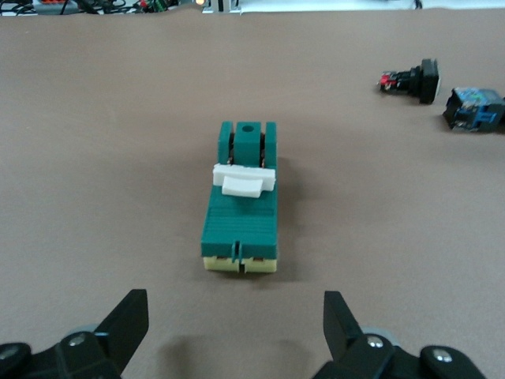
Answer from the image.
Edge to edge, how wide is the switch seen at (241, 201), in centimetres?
4.3 cm

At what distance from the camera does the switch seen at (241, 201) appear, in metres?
0.193 m

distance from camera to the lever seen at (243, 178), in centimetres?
18.8 cm

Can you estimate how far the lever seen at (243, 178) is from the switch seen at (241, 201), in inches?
0.6 in

